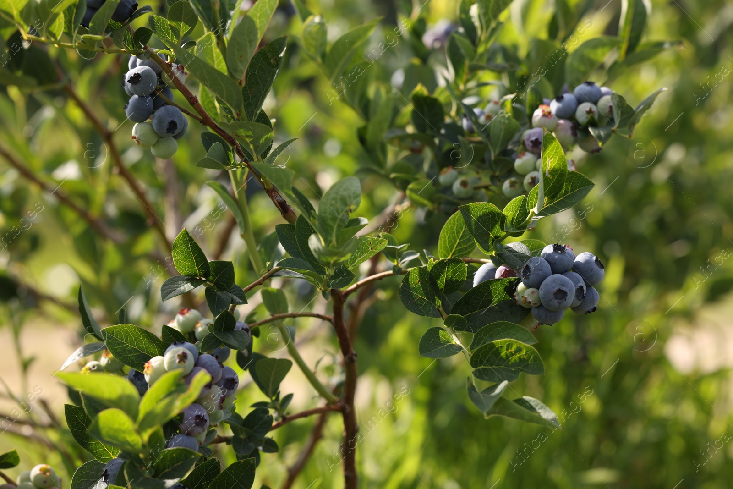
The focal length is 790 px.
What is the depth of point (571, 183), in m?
0.291
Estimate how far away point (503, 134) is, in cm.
35.5
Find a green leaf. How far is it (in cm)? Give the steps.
Pixel: (262, 74)
Opposite edges: (245, 114), (278, 37)
Size in pixels = sqrt((278 - 245)^2 + (114 - 37)^2) = 84 px
True size: about 3.3 cm
Depth = focal length * true size / size in pixels = 790 * 3.3 / 84 = 31.0 cm
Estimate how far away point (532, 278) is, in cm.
28.8
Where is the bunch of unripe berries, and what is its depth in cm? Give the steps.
Pixel: (553, 282)
Opposite edges: (473, 279), (599, 282)
Size in pixels = sqrt((599 - 473)^2 + (282 - 279)^2) = 126 px
True size: about 4.7 cm
Depth = focal length * true size / size in pixels = 790 * 4.7 / 126 = 29.5 cm
